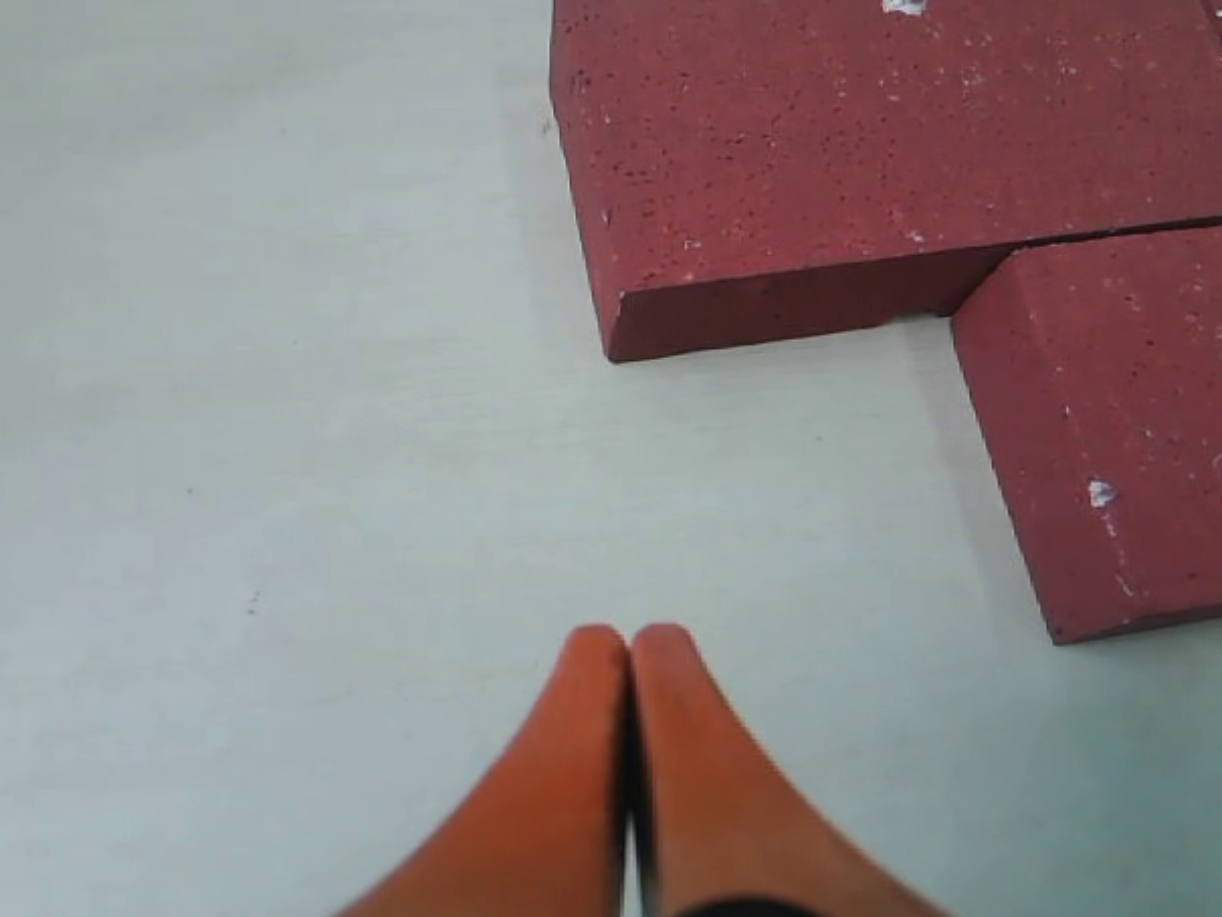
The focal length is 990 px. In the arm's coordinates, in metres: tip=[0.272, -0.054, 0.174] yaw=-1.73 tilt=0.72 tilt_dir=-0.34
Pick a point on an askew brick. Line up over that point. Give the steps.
Askew brick: at (1111, 354)
Going straight down, the gripper lands at: (522, 759)
Error right in the picture ≈ 0.172 m
Error up in the picture ≈ 0.119 m
Picture right, in the arm's axes = (cos(yaw), sin(yaw)) = (cos(-1.73), sin(-1.73)) = (-0.159, -0.987)
Picture up, in the arm's axes = (-sin(yaw), cos(yaw)) = (0.987, -0.159)
Move = error right · picture right + error up · picture up = 0.172 · (-0.159, -0.987) + 0.119 · (0.987, -0.159) = (0.090, -0.189) m
New position = tip + move = (0.272, -0.054) + (0.090, -0.189) = (0.362, -0.243) m
Distance to move = √(0.090² + (-0.189)²) = 0.209 m
Lined up before the move (within 0.02 m)? 0.209 ≥ 0.02, so no
